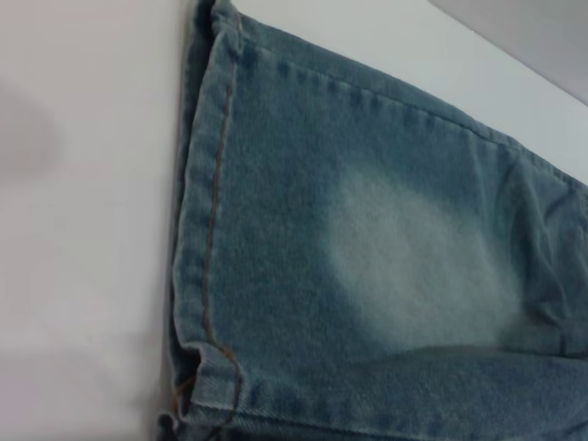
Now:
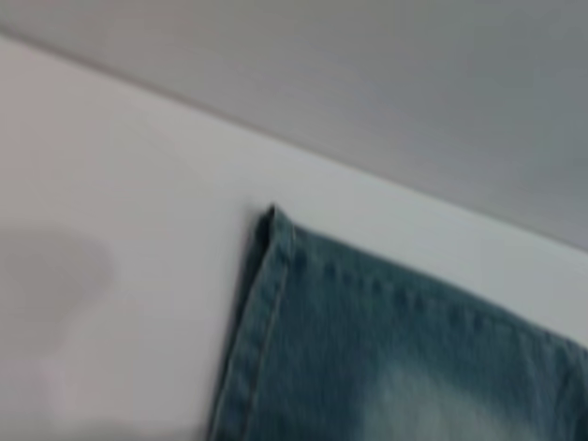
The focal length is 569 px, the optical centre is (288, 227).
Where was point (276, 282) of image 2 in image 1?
[227, 80]
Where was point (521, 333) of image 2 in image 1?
[468, 132]
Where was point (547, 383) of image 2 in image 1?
[490, 179]
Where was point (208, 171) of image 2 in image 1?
out of view
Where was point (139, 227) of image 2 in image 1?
out of view
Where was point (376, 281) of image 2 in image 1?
[331, 80]
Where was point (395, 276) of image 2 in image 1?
[350, 75]
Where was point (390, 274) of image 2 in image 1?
[345, 73]
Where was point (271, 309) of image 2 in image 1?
[224, 110]
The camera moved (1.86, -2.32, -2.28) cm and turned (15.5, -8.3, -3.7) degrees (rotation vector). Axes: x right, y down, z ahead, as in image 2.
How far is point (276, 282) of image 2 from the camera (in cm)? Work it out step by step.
Same point in image 1: (227, 80)
Lens distortion: small
With the camera's turn undone = (227, 80) rotated by (-15.5, 8.3, 3.7) degrees = (315, 237)
Shift in y = 237 − 282 = -45 px
Pixels from centre = 237 − 227 = 10 px
Depth = (focal length × move down − pixels from centre × move ahead) / shift = (569 × (-2.32) − 10 × (-2.28)) / (-45) = (-1320.08 − (-22.8)) / (-45) = -1297.28 / (-45) = 28.8 cm
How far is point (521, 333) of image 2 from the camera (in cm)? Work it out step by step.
Same point in image 1: (468, 132)
Lens distortion: small
With the camera's turn undone = (468, 132) rotated by (-15.5, 8.3, 3.7) degrees = (564, 301)
Shift in x = 564 − 521 = 43 px
Pixels from centre = 564 − 288 = 276 px
Depth = (focal length × move right − pixels from centre × move ahead) / shift = (569 × 1.86 − 276 × (-2.28)) / 43 = (1058.34 − (-629.28)) / 43 = 1687.62 / 43 = 39.2 cm
